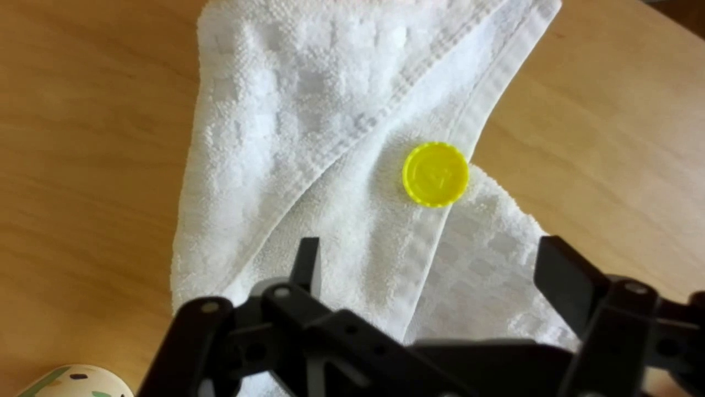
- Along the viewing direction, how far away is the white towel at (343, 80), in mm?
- 157mm
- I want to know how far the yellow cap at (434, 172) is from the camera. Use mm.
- 189mm
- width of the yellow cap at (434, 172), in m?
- 0.031m
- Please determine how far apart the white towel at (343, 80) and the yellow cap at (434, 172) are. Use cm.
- 6.2cm
